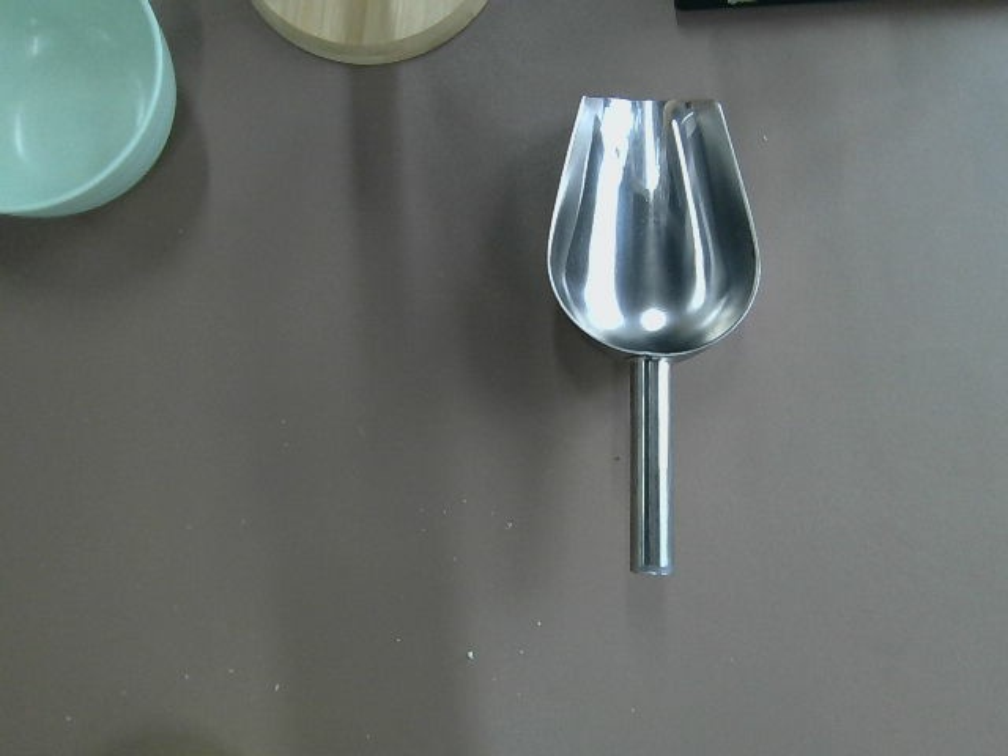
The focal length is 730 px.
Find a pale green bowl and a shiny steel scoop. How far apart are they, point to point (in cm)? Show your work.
Pale green bowl: pixel (85, 63), depth ≈ 38.1 cm
Shiny steel scoop: pixel (652, 240), depth ≈ 35.5 cm
Difference across the image ≈ 30.8 cm
Depth difference = 38.1 − 35.5 = 2.6 cm
Distance = √(difference across the image² + depth difference²) = √(30.8² + 2.6²) = 30.9 cm
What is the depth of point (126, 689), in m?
0.36
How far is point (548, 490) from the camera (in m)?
0.37
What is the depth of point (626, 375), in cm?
37.2
